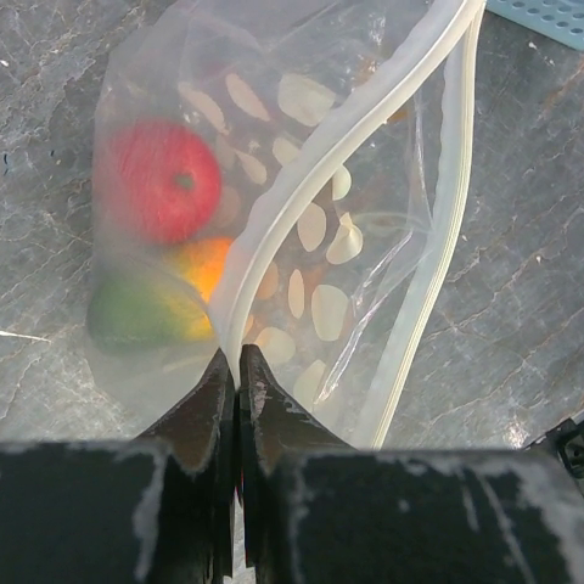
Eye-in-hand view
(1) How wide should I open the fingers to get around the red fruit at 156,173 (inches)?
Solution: 3.3
